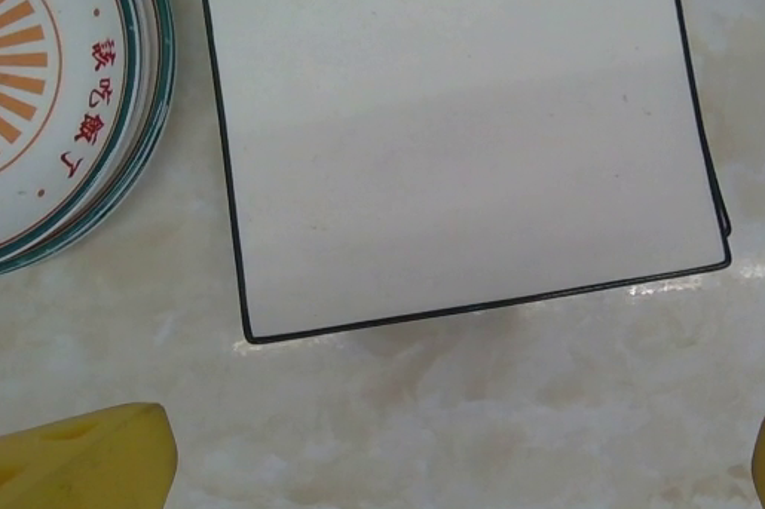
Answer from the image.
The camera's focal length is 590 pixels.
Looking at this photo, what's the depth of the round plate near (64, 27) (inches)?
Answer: 9.9 inches
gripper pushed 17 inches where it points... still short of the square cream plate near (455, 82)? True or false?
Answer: false
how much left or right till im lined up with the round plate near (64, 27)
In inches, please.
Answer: left by 6.9 inches
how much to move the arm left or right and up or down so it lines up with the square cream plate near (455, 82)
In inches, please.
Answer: left by 0.2 inches; up by 0.6 inches
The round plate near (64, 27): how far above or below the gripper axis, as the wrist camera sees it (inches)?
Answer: up by 1.5 inches
